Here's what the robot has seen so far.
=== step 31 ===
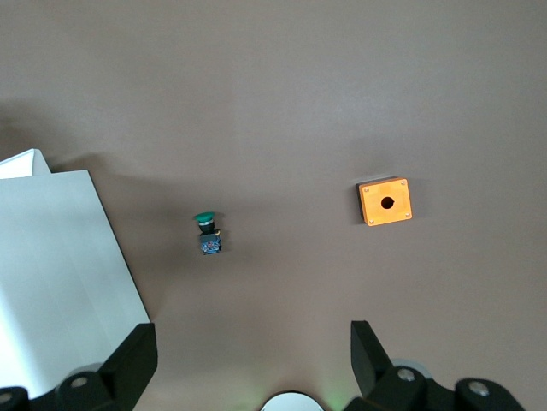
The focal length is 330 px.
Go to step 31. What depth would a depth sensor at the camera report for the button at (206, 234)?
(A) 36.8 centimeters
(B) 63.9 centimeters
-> (B) 63.9 centimeters
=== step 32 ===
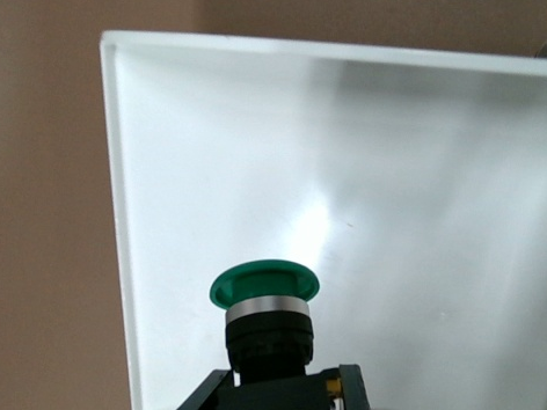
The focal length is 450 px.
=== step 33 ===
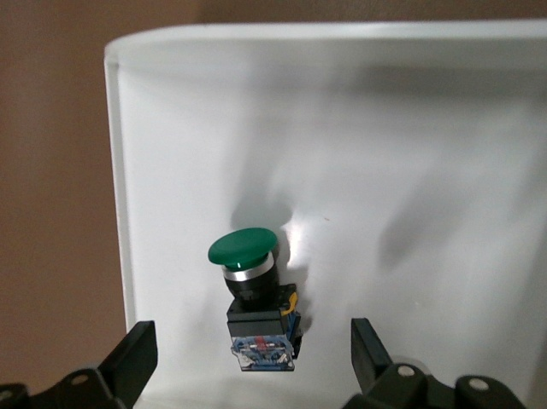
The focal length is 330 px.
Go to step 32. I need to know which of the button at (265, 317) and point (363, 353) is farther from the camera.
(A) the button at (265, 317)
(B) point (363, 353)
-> (B) point (363, 353)
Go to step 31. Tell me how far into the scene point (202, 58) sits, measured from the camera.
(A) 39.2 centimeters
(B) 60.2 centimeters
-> (B) 60.2 centimeters
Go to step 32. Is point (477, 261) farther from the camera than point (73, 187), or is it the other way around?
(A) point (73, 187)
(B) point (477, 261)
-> (A) point (73, 187)
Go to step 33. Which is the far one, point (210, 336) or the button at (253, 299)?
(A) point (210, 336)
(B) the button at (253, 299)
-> (A) point (210, 336)
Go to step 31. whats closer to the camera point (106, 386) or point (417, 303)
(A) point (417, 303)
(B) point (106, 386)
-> (B) point (106, 386)
